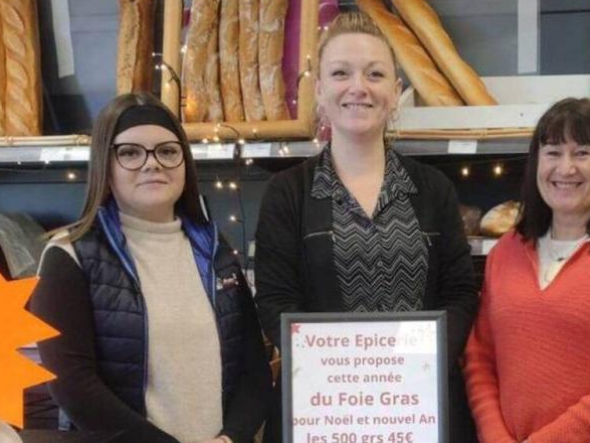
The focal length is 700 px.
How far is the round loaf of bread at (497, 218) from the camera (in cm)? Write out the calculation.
Edges: (480, 231), (520, 204)
Physical span ≈ 14.9 cm
Span in pixels = √((520 - 480)² + (231 - 204)²) = 48 px
Depth = focal length · physical span / span in pixels = 700 · 14.9 / 48 = 217.3 cm
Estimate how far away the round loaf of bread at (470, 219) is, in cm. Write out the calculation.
Edges: (470, 205), (470, 236)
Physical span ≈ 9.6 cm
Span in pixels = 236 - 205 = 31 px
Depth = focal length · physical span / span in pixels = 700 · 9.6 / 31 = 216.8 cm
